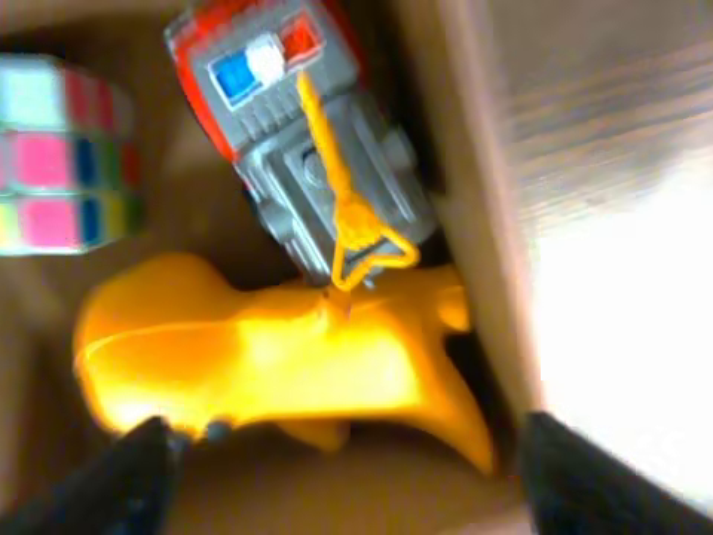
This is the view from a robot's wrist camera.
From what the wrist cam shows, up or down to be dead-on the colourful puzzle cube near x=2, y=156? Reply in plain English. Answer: The gripper, to aim squarely at the colourful puzzle cube near x=2, y=156, must move in the image up.
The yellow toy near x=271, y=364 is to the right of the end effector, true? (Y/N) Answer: N.
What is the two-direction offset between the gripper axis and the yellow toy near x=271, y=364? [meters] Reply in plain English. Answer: To center the yellow toy near x=271, y=364 on the tool axis, the gripper moves 0.026m to the left and 0.025m down.
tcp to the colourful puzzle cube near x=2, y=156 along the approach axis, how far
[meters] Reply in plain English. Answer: Along the tool axis, the colourful puzzle cube near x=2, y=156 sits beyond the tool tip by 0.073m.
